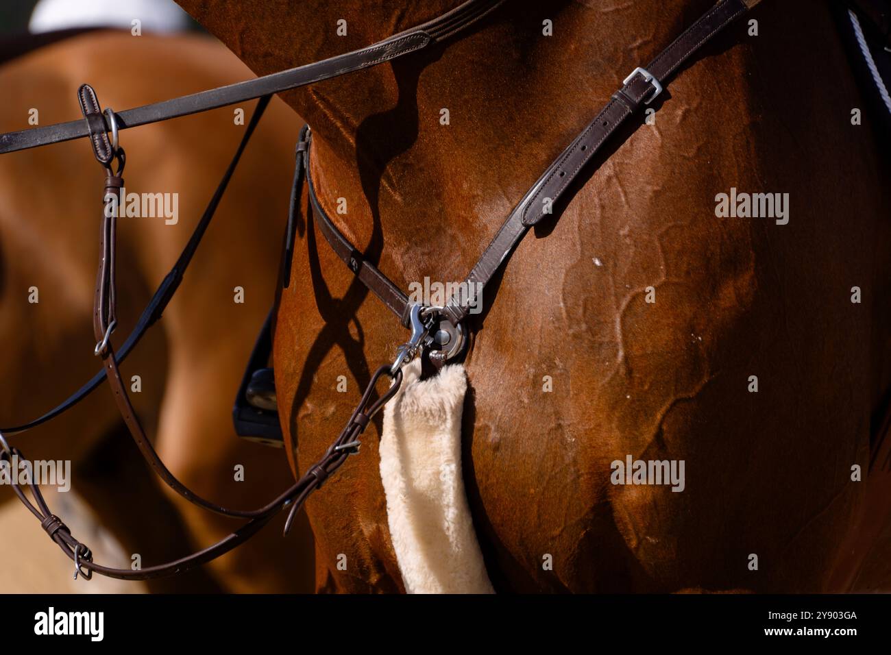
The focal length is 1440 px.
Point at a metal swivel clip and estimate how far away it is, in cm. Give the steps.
Pixel: (413, 340)
Endpoints: (395, 374), (423, 307)
Size in the image = √((423 - 395)² + (374 - 307)²) = 73 px
Physical size ≈ 6.5 cm
Distance = focal length · physical size / size in the image = 1440 · 6.5 / 73 = 128.2 cm
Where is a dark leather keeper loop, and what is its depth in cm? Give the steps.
Pixel: (95, 125)
Endpoints: (83, 85), (107, 165)
Size in the image = √((107 - 83)² + (165 - 85)²) = 84 px
Physical size ≈ 7.8 cm
Distance = focal length · physical size / size in the image = 1440 · 7.8 / 84 = 133.7 cm
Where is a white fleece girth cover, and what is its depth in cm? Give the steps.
Pixel: (430, 486)
Endpoints: (416, 359), (441, 592)
Size in the image = √((441 - 416)² + (592 - 359)²) = 234 px
Physical size ≈ 21.4 cm
Distance = focal length · physical size / size in the image = 1440 · 21.4 / 234 = 131.7 cm
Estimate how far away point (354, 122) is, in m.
1.315
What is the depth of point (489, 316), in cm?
129.2
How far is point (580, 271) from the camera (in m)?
1.252
